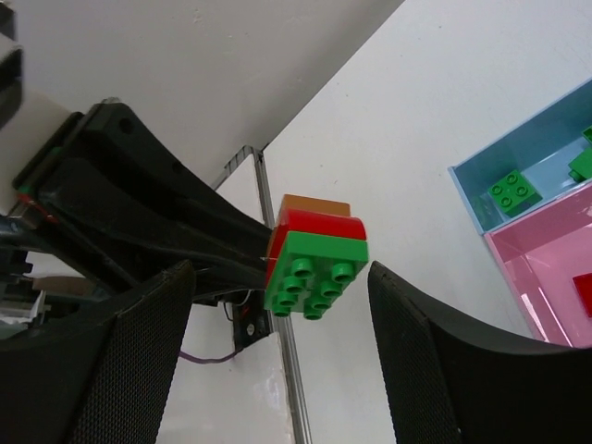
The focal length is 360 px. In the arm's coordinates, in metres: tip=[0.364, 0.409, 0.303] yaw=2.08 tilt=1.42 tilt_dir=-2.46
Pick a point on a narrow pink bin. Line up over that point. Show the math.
Narrow pink bin: pixel (543, 249)
Going straight down, the gripper lands at: (280, 267)
Gap right in the image ≈ 0.036 m
Gap up in the image ≈ 0.075 m
Image right, in the arm's axes = (cos(yaw), sin(yaw)) = (cos(2.08), sin(2.08)) = (-0.487, 0.873)
Image up, in the arm's axes = (-sin(yaw), cos(yaw)) = (-0.873, -0.487)
Move = gap right · image right + gap up · image up = 0.036 · (-0.487, 0.873) + 0.075 · (-0.873, -0.487) = (-0.083, -0.005) m
Goal = tip + move = (0.364, 0.409) + (-0.083, -0.005) = (0.281, 0.404) m
Distance to move = √((-0.083)² + (-0.005)²) = 0.083 m
Lined up before moving (within 0.02 m)? 0.083 ≥ 0.02, so no
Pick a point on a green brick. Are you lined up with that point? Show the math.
Green brick: pixel (512, 193)
Going straight down, the gripper lands at: (280, 267)
Gap right in the image ≈ 0.030 m
Gap up in the image ≈ 0.128 m
Image right, in the arm's axes = (cos(yaw), sin(yaw)) = (cos(2.08), sin(2.08)) = (-0.487, 0.873)
Image up, in the arm's axes = (-sin(yaw), cos(yaw)) = (-0.873, -0.487)
Move = gap right · image right + gap up · image up = 0.030 · (-0.487, 0.873) + 0.128 · (-0.873, -0.487) = (-0.126, -0.036) m
Goal = tip + move = (0.364, 0.409) + (-0.126, -0.036) = (0.238, 0.373) m
Distance to move = √((-0.126)² + (-0.036)²) = 0.131 m
Lined up (within 0.02 m)? 0.131 ≥ 0.02, so no
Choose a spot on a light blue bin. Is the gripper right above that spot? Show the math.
Light blue bin: pixel (539, 148)
Going straight down, the gripper lands at: (280, 267)
Gap right in the image ≈ 0.062 m
Gap up in the image ≈ 0.160 m
Image right, in the arm's axes = (cos(yaw), sin(yaw)) = (cos(2.08), sin(2.08)) = (-0.487, 0.873)
Image up, in the arm's axes = (-sin(yaw), cos(yaw)) = (-0.873, -0.487)
Move = gap right · image right + gap up · image up = 0.062 · (-0.487, 0.873) + 0.160 · (-0.873, -0.487) = (-0.170, -0.024) m
Goal = tip + move = (0.364, 0.409) + (-0.170, -0.024) = (0.194, 0.385) m
Distance to move = √((-0.170)² + (-0.024)²) = 0.172 m
Lined up (within 0.02 m)? 0.172 ≥ 0.02, so no
